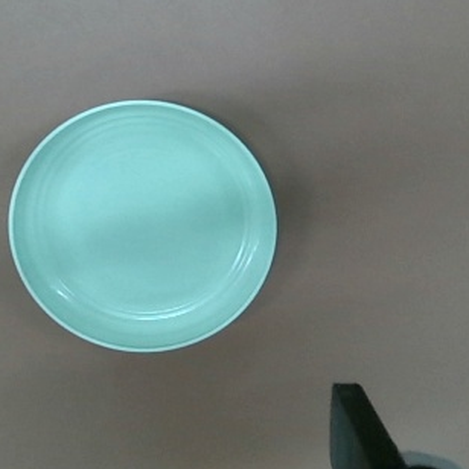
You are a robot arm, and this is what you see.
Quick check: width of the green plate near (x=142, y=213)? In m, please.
I'd say 0.198 m.
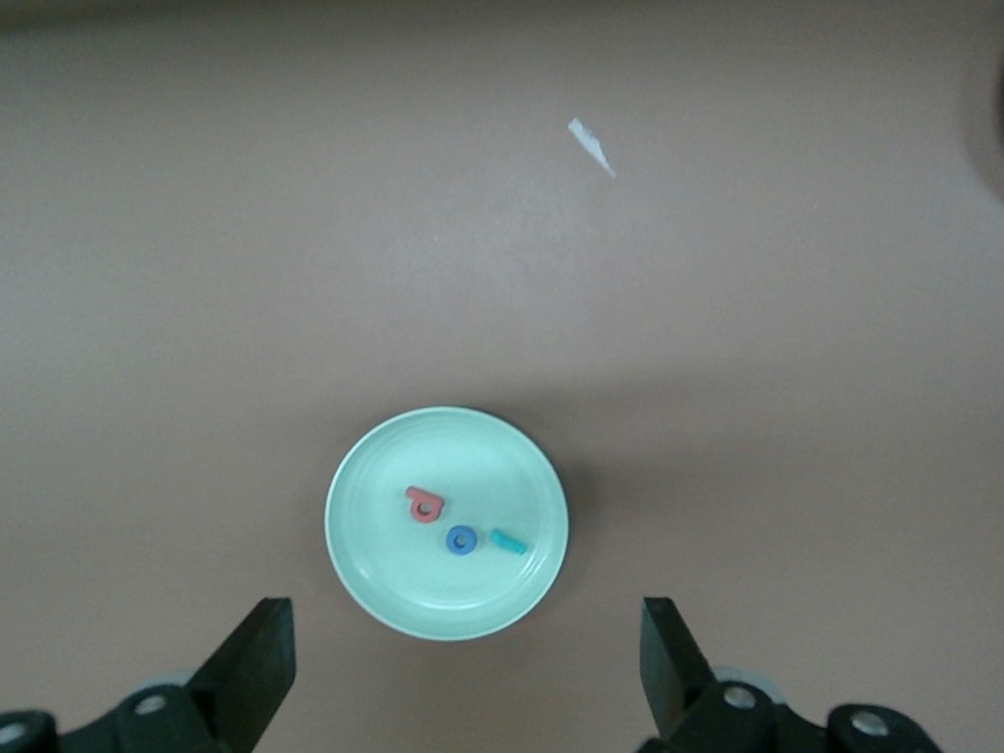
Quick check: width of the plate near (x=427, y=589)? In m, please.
I'd say 0.197 m.
